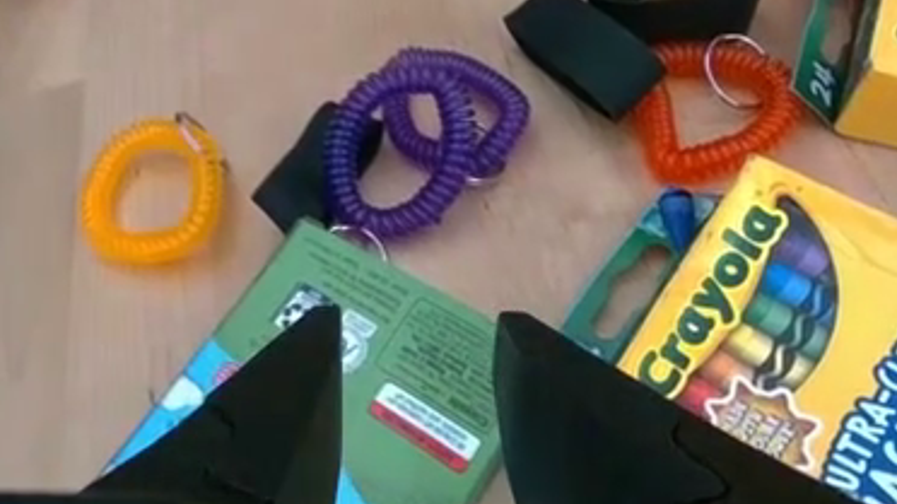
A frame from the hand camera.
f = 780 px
From the wrist cam's viewpoint, getting the tool on the Crayola washable crayon box @ (866, 365) means going down.
Along the camera's viewing axis, the green-backed crayon box @ (370, 403) is 7.0 inches out.
From the viewpoint of this photo, the Crayola washable crayon box @ (866, 365) is 6.4 inches away.
Depth aside, aligning with the green-backed crayon box @ (370, 403) needs a move of 0.1 inches left and 1.9 inches down.
To line up with the Crayola washable crayon box @ (866, 365), the gripper must shift right.
